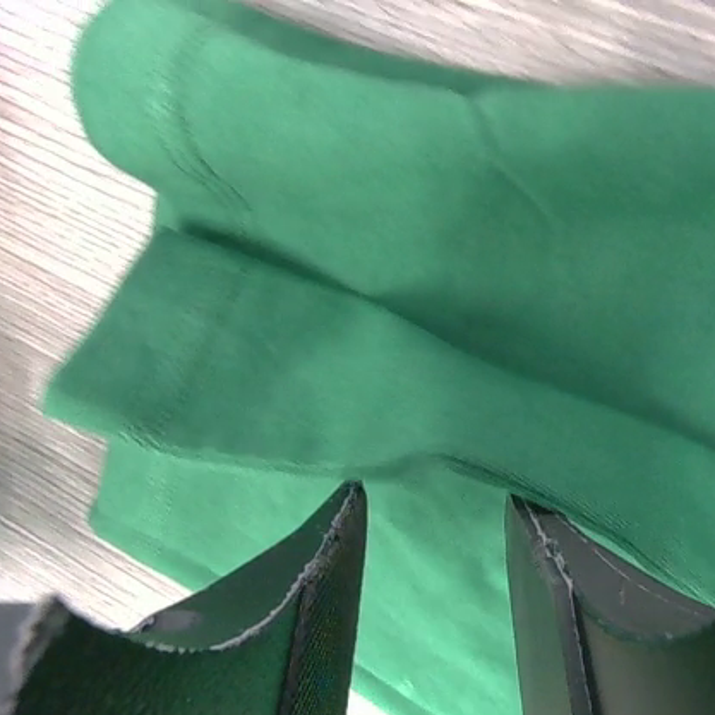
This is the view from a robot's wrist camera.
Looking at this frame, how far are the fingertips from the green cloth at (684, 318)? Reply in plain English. The gap from the gripper tips to the green cloth at (684, 318) is around 6.5 cm.
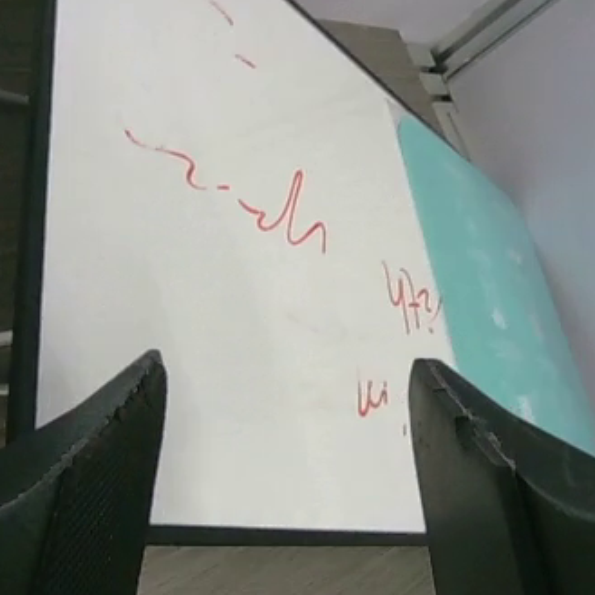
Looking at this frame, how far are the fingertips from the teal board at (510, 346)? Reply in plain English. The gap from the gripper tips to the teal board is around 37.5 cm.
